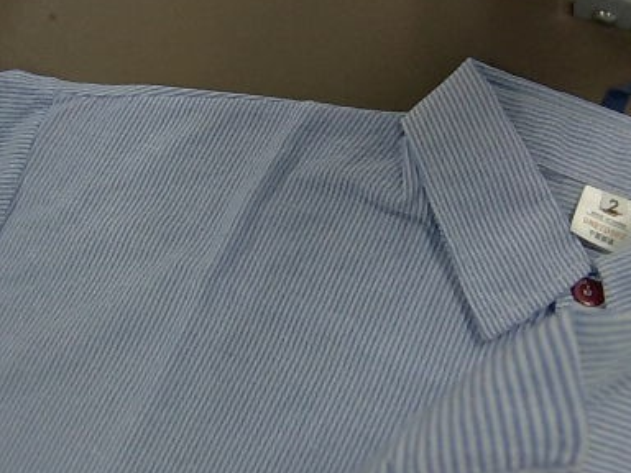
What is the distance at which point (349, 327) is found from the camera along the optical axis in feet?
1.07

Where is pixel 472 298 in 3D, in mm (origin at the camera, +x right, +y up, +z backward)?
(65, -26, -324)

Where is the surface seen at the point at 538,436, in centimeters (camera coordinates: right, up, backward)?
(5.2, -4.7, -18.2)

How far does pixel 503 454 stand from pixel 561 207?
0.18m

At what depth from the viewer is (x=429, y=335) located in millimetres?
323

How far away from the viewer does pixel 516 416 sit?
184mm

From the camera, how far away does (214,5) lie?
390mm

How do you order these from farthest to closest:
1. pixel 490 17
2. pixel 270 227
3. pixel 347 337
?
pixel 490 17
pixel 270 227
pixel 347 337

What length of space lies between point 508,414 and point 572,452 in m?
0.02

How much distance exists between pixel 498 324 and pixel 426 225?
0.173 feet

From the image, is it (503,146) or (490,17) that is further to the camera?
(490,17)

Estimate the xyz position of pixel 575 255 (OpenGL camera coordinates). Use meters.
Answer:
(0.108, -0.008, -0.328)

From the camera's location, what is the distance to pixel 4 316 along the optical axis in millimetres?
345

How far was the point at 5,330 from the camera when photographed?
1.125 feet

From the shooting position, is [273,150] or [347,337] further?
[273,150]

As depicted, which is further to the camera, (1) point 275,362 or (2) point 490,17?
(2) point 490,17

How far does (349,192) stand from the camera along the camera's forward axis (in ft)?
1.14

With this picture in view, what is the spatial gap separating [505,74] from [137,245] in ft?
0.61

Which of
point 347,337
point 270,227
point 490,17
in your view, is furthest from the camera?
point 490,17

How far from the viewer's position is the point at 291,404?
12.59 inches

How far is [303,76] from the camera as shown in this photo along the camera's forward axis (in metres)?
0.37

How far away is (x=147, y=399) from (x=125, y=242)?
7.5cm

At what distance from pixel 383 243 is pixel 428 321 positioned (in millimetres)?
39
